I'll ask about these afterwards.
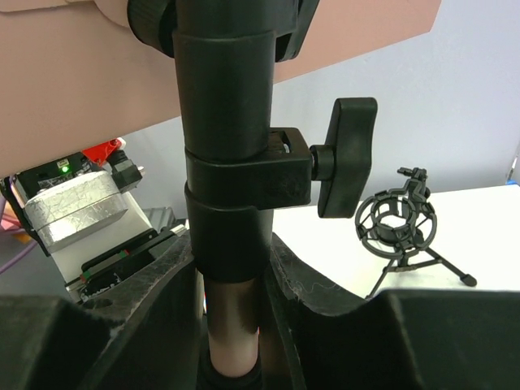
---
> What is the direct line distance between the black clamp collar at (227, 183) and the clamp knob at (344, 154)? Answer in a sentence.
The distance of the black clamp collar at (227, 183) from the clamp knob at (344, 154) is about 0.032 meters.
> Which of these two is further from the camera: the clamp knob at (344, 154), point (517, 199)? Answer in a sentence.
For the clamp knob at (344, 154) versus point (517, 199), the deeper object is point (517, 199).
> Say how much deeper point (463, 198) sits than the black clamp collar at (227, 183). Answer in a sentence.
Along the viewing axis, point (463, 198) lies beyond the black clamp collar at (227, 183) by 0.655 meters.
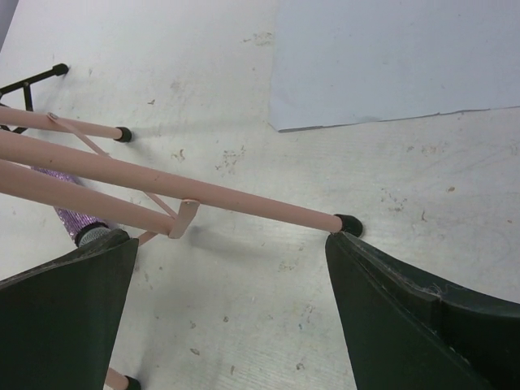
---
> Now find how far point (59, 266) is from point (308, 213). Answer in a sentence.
A string stretched from point (308, 213) to point (59, 266) would measure 0.188 meters.
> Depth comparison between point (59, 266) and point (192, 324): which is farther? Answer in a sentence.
Looking at point (59, 266) and point (192, 324), the one further back is point (192, 324).
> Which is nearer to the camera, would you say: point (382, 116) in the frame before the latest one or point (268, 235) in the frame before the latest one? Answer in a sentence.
Of point (382, 116) in the frame before the latest one and point (268, 235) in the frame before the latest one, the camera is closer to point (268, 235) in the frame before the latest one.
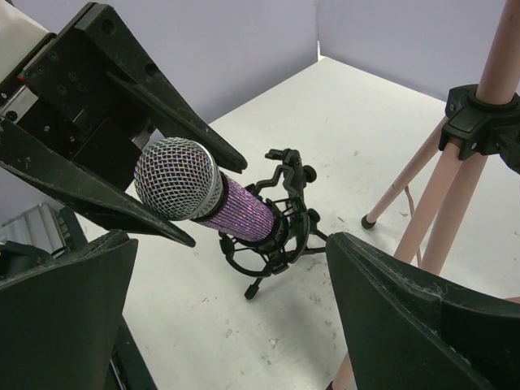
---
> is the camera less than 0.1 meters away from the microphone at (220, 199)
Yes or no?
no
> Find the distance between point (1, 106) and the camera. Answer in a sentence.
By my estimate, point (1, 106) is 0.177 meters from the camera.
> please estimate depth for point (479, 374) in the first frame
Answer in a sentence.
The camera is separated from point (479, 374) in the first frame by 0.030 meters.
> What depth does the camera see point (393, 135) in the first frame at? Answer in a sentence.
The camera is separated from point (393, 135) in the first frame by 0.728 meters.
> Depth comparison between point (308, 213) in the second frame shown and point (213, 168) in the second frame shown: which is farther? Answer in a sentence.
Of point (308, 213) in the second frame shown and point (213, 168) in the second frame shown, the one with the larger depth is point (213, 168) in the second frame shown.
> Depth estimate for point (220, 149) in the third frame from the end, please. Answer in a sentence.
The camera sees point (220, 149) in the third frame from the end at a depth of 0.084 meters.
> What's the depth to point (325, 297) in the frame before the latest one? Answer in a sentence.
The range from the camera to point (325, 297) in the frame before the latest one is 0.297 meters.
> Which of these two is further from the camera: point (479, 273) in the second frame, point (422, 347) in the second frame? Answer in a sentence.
Of point (479, 273) in the second frame and point (422, 347) in the second frame, the one sitting further away is point (479, 273) in the second frame.
